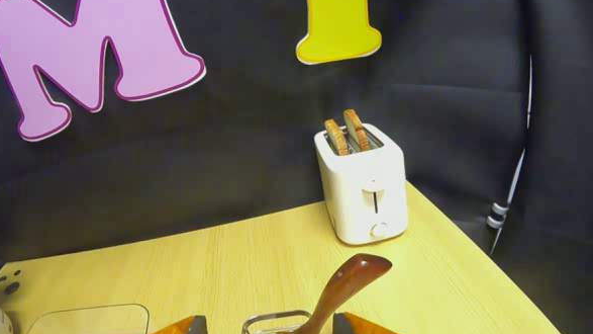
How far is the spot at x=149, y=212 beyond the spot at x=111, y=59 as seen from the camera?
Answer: ~19.3 cm
